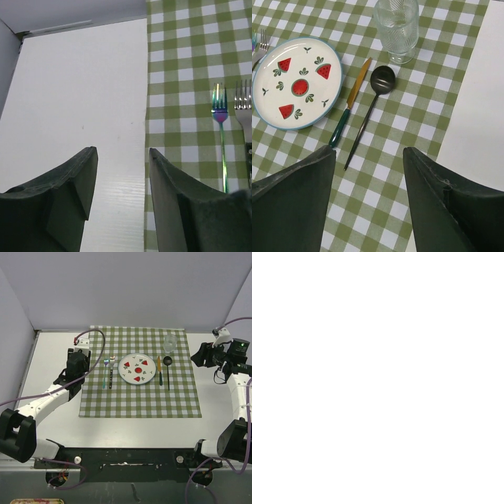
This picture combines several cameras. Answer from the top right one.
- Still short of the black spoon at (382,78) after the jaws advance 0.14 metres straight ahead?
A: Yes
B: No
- A
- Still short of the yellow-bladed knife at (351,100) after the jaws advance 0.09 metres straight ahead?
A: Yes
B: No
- A
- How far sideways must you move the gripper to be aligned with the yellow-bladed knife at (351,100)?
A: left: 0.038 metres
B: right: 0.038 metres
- A
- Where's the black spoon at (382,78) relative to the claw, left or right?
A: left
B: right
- B
